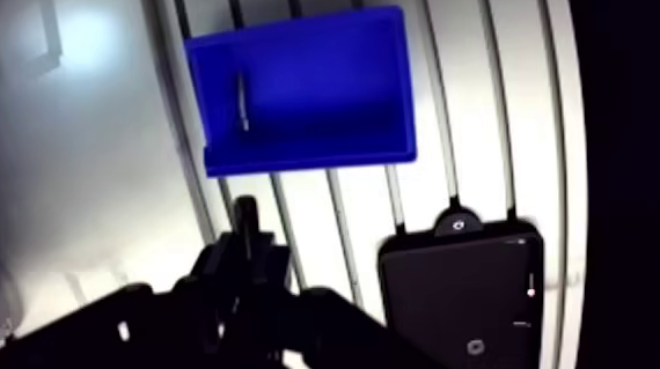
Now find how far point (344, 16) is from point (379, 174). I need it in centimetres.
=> 14.7 cm.
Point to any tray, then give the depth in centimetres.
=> (466, 312), 39.3 cm
